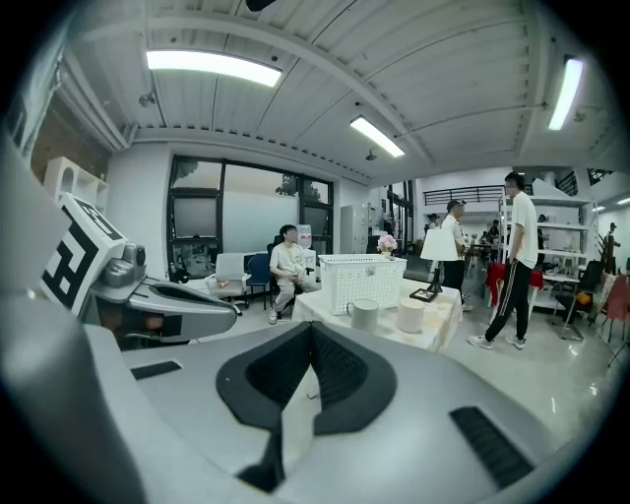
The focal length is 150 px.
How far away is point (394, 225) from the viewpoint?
4279 millimetres

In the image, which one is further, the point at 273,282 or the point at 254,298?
the point at 254,298

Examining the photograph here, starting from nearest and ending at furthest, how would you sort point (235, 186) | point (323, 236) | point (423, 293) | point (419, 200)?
point (423, 293)
point (235, 186)
point (323, 236)
point (419, 200)

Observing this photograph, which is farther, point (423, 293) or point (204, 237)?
point (204, 237)

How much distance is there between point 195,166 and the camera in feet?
6.712

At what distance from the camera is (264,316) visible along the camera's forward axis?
191.5 cm

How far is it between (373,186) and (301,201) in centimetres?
231.2

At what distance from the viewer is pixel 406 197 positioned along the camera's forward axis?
571.7 cm

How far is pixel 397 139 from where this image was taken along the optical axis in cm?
210.1

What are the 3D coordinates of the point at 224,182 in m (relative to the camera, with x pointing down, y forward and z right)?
(-1.258, 2.383, -1.667)

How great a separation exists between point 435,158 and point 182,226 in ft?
17.362

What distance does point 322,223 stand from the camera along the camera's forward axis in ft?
12.296

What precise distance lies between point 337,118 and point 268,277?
2.700 m

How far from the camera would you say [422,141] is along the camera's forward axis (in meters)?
1.998

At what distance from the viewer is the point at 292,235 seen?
2.043 m

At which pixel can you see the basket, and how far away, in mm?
[364, 281], 548 mm

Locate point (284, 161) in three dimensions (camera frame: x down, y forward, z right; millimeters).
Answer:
(-1766, 2690, -594)

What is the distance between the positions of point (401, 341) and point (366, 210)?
3565mm
